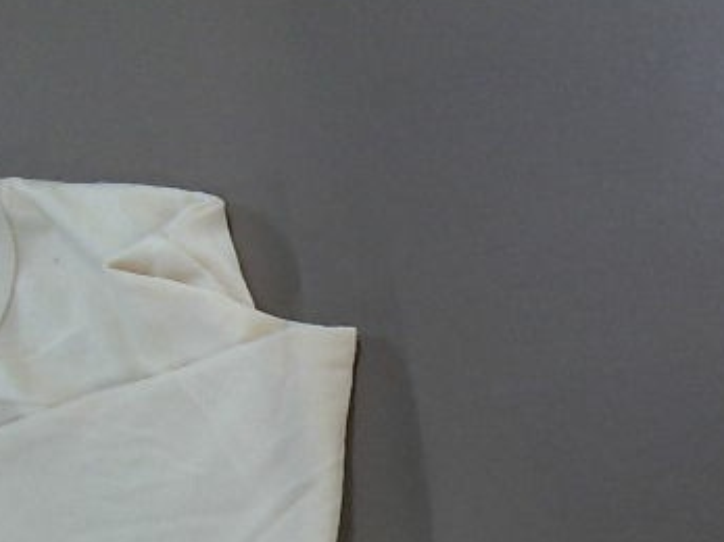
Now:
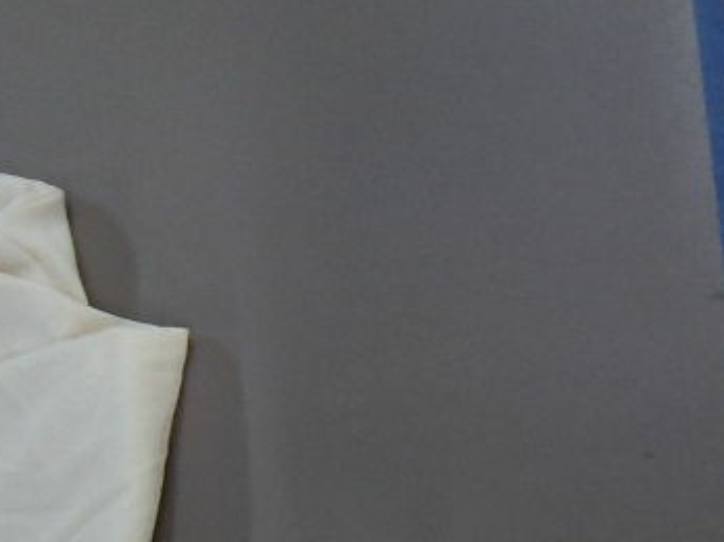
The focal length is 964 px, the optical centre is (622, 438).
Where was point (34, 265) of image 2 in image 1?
[205, 273]
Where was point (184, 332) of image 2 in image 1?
[352, 331]
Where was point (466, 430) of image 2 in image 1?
[638, 412]
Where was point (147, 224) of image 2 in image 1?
[308, 228]
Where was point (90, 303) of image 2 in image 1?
[257, 307]
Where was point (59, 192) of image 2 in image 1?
[220, 202]
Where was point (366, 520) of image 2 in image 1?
[544, 505]
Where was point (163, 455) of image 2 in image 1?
[344, 451]
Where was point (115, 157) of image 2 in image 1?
[272, 165]
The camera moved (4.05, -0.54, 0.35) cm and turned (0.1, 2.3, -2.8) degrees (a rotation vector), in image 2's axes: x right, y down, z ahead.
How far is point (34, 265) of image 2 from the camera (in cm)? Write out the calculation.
Same point in image 1: (205, 273)
Lens distortion: small
With the camera's turn undone = (205, 273) rotated by (-0.1, -2.3, 2.8) degrees = (167, 250)
Disparity in x = 167 − 34 = 133 px
Pixels from centre = 167 − 622 = -455 px
Depth = (focal length × move right − pixels from centre × move ahead) / disparity = (964 × 4.05 − (-455) × 0.35) / 133 = (3904.2 − (-159.25)) / 133 = 4063.45 / 133 = 30.6 cm
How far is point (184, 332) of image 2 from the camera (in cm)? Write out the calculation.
Same point in image 1: (352, 331)
Lens distortion: small
With the camera's turn undone = (352, 331) rotated by (-0.1, -2.3, 2.8) degrees = (315, 317)
Disparity in x = 315 − 184 = 131 px
Pixels from centre = 315 − 622 = -307 px
Depth = (focal length × move right − pixels from centre × move ahead) / disparity = (964 × 4.05 − (-307) × 0.35) / 131 = (3904.2 − (-107.45)) / 131 = 4011.65 / 131 = 30.6 cm
